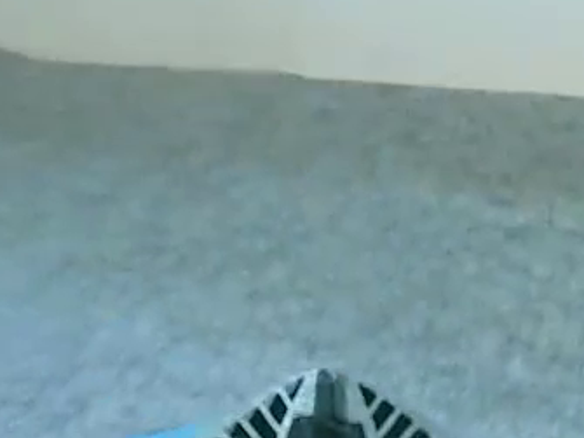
i need the depth for the surface at [349, 297]
(A) 9.6 cm
(B) 33.7 cm
(C) 18.0 cm
-> (B)
Estimate the distance between the camera and the surface at [33, 100].
(A) 59.0 cm
(B) 35.2 cm
-> (A)
Can you tell how far the surface at [543, 30] is from the camera?
(A) 24.4 cm
(B) 76.9 cm
(C) 43.3 cm
(D) 136.6 cm
-> (C)
What is the depth value of the surface at [431, 377]?
(A) 28.9 cm
(B) 16.5 cm
-> (A)
Figure out whether the surface at [108, 239] or the surface at [516, 283] is nearer the camera.
(A) the surface at [516, 283]
(B) the surface at [108, 239]
-> (A)
